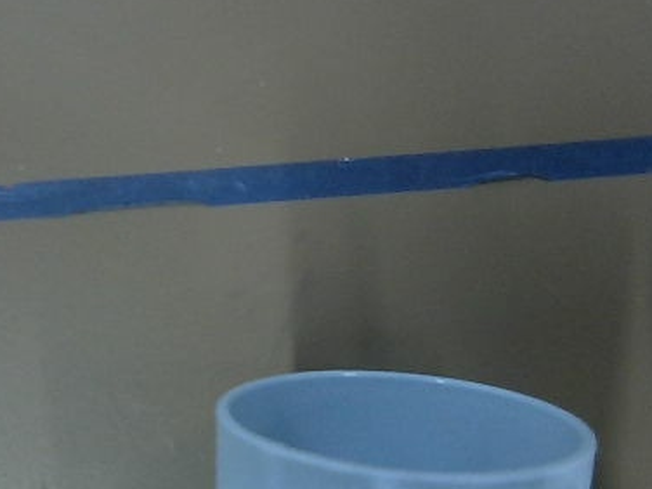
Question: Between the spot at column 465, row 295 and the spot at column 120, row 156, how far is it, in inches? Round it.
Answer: around 4 in

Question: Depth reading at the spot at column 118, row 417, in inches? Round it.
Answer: around 8 in

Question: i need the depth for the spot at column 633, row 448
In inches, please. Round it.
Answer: around 9 in

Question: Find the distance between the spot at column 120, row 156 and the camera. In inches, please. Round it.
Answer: around 8 in

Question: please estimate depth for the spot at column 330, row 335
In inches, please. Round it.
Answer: around 8 in

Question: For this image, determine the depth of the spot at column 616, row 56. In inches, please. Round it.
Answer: around 9 in

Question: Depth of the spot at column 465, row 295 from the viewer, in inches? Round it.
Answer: around 9 in

